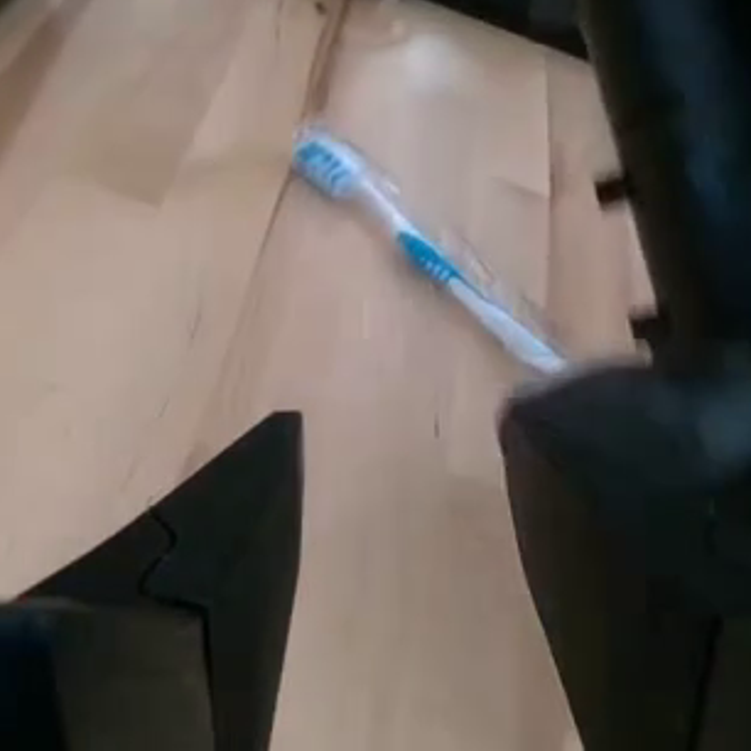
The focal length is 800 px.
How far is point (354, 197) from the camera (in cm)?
37.9
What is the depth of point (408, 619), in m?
0.26
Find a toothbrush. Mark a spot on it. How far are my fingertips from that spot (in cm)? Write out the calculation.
Where the fingertips would meet: at (411, 456), depth ≈ 11.0 cm
Toothbrush: at (327, 163), depth ≈ 37.3 cm
Forward = object depth - fingertip depth = 37.3 - 11.0 = 26.3 cm
Right of the fingertips ≈ -1.5 cm
Down from the fingertips ≈ -9.1 cm
Total distance = sqrt(forward^2 + right^2 + down^2) = sqrt(26.3^2 + (-1.5)^2 + (-9.1)^2) = 27.9 cm
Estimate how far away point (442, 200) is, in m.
0.40
